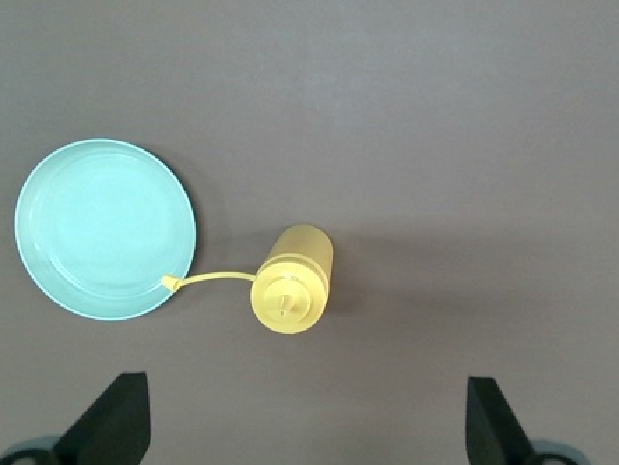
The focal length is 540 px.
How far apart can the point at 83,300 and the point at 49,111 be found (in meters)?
0.214

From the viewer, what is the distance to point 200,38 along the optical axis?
574mm

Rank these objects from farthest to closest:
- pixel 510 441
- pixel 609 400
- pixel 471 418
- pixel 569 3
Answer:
1. pixel 609 400
2. pixel 569 3
3. pixel 471 418
4. pixel 510 441

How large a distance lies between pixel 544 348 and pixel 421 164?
25.0 cm

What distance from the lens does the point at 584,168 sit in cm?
55.5

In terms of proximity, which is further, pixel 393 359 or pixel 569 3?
pixel 393 359

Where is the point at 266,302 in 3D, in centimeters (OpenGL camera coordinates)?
(-3.4, -5.5, -44.0)

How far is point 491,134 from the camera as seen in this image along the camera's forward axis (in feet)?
1.833

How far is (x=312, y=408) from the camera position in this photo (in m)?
0.640

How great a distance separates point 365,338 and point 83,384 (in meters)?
0.336

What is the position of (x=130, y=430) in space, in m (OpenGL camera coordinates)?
(-0.046, -0.051, -0.146)

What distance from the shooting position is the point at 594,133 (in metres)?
0.547

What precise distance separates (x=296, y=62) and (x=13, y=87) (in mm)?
315

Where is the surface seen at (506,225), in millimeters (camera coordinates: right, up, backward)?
(214, 8, -575)

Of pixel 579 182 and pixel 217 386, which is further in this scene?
pixel 217 386

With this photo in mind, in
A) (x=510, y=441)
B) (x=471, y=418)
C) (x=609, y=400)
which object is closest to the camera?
(x=510, y=441)

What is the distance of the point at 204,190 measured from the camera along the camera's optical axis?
1.984 ft

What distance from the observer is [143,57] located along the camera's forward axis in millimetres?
584

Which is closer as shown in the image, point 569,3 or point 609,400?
point 569,3

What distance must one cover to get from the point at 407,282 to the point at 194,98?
307 mm

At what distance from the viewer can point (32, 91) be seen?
0.604 m

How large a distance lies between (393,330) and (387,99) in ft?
0.838

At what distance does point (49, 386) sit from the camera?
26.35 inches
